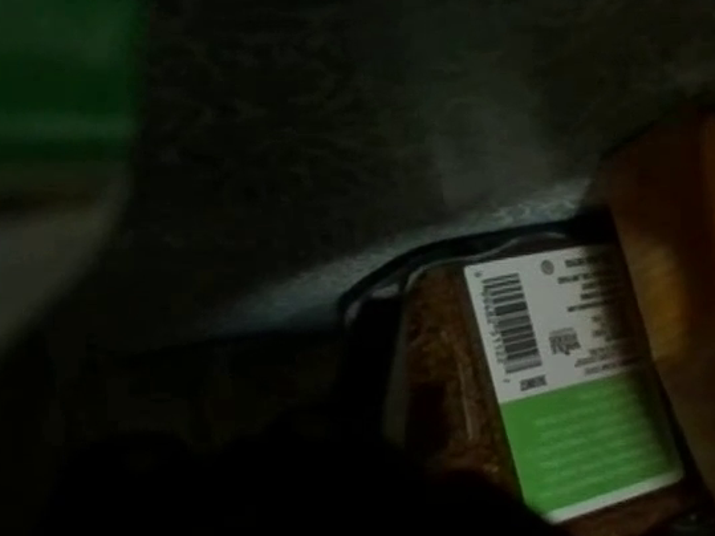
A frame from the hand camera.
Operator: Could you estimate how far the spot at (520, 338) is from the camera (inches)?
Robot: approximately 10 inches
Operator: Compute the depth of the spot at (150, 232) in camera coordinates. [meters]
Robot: approximately 0.19 meters
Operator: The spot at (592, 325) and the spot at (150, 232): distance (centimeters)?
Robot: approximately 13 centimeters
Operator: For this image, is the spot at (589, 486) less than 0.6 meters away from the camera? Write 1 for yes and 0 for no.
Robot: 1
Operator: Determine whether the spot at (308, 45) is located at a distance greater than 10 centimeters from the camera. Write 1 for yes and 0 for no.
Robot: 1
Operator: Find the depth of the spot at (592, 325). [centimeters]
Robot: approximately 26 centimeters
